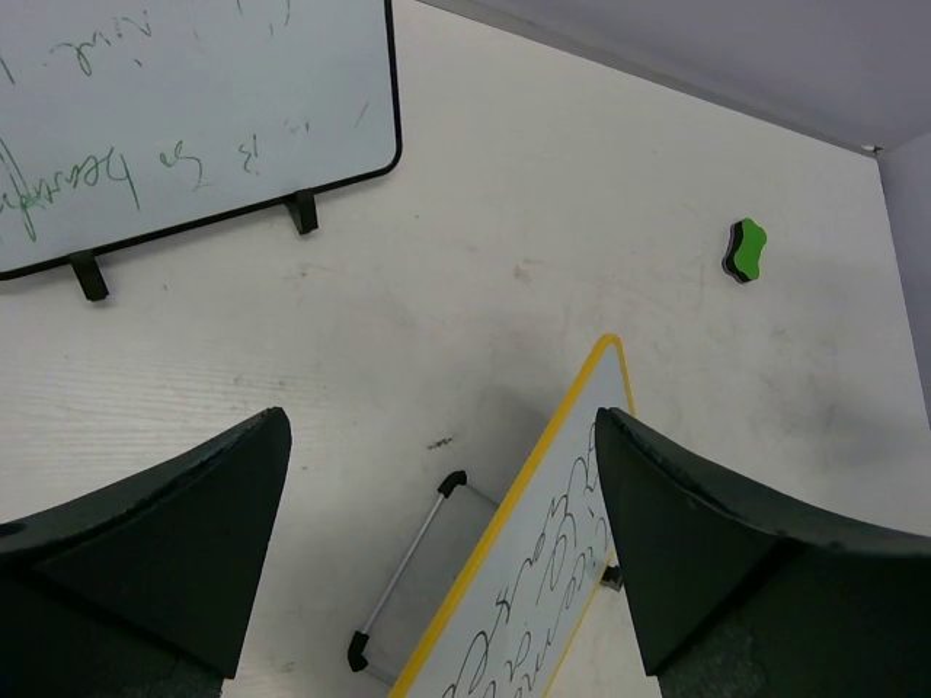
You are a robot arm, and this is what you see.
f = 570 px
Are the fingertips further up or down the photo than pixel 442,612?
Up
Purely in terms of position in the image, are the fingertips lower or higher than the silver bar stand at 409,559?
Higher
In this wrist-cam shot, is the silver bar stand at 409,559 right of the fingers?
No
